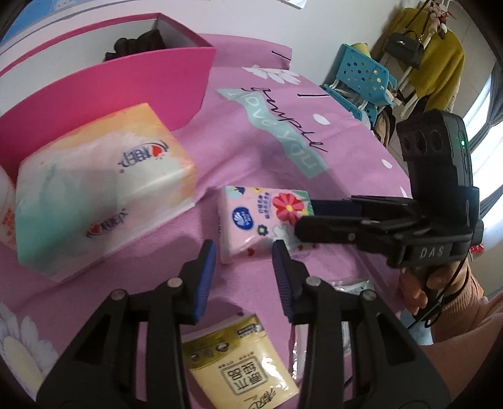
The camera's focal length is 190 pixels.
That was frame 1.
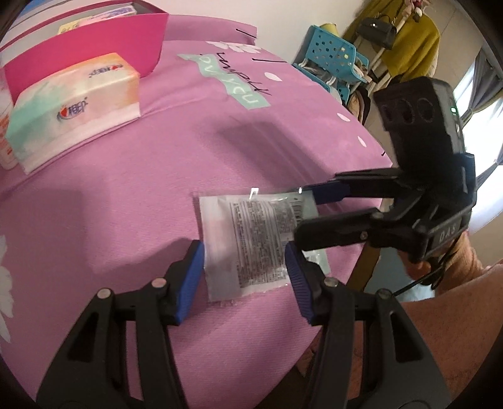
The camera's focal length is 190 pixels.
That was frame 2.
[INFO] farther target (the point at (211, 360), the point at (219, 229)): the point at (219, 229)
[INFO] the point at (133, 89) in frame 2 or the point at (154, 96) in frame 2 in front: the point at (133, 89) in frame 2
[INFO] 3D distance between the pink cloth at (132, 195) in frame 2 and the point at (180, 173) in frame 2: 0.043 m
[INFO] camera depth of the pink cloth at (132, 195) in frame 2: 0.124 m
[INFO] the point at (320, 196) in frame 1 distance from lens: 0.200 m
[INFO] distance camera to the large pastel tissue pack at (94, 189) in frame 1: 0.078 m
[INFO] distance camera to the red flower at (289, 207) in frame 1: 0.143 m
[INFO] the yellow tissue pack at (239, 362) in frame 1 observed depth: 0.081 m
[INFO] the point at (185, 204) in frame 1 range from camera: 0.135 m
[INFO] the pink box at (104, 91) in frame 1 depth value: 0.096 m
